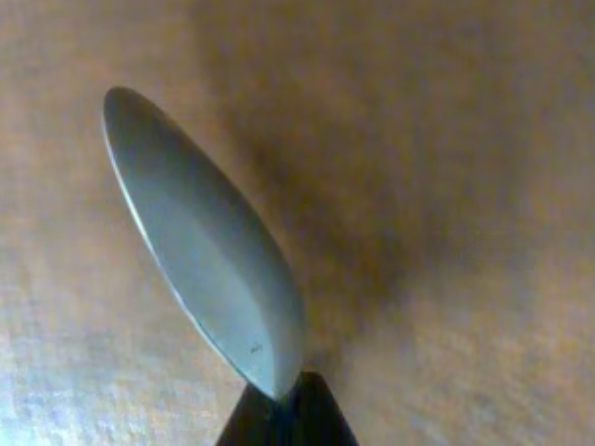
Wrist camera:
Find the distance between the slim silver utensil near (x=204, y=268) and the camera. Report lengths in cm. 8 cm
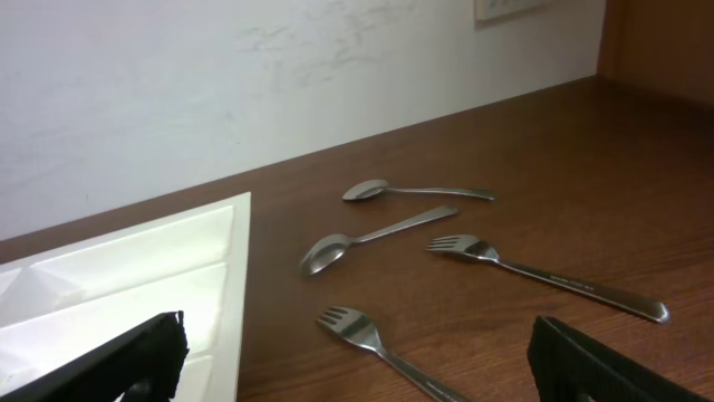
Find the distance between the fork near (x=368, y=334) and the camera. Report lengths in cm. 30 cm
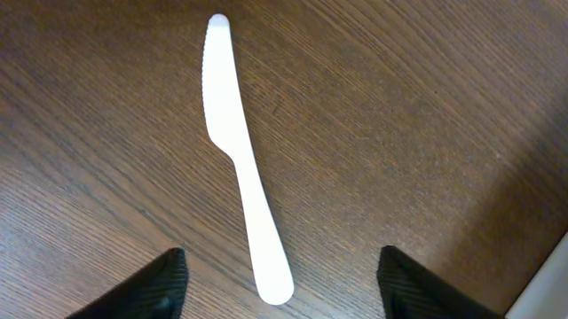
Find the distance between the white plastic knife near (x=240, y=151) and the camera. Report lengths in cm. 17 cm
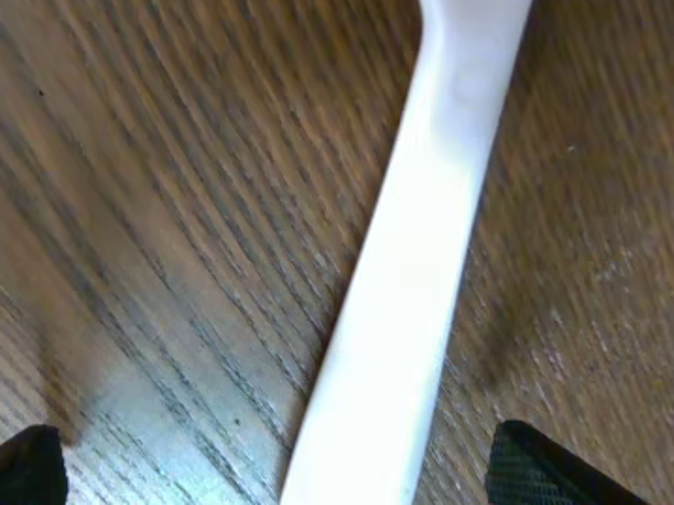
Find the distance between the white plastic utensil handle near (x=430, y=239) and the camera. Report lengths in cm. 9 cm
